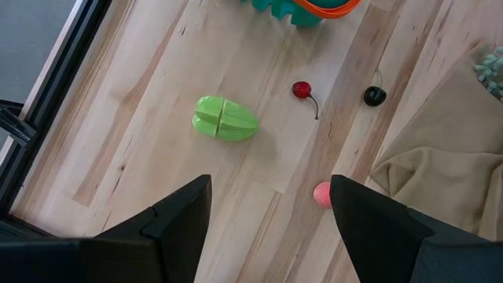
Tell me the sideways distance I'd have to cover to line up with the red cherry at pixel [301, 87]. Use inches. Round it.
right by 2 inches

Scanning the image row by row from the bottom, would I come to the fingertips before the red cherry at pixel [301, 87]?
yes

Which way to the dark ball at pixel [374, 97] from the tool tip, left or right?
right

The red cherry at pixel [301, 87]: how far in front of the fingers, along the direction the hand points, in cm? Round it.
23 centimetres

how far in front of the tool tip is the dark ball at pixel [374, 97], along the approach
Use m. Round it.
0.22 metres

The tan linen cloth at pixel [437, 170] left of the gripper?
no

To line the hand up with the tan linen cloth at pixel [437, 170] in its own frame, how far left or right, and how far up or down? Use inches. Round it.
right by 8 inches and down by 3 inches

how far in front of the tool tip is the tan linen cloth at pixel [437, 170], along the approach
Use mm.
182 millimetres

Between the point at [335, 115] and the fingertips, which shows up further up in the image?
the point at [335, 115]

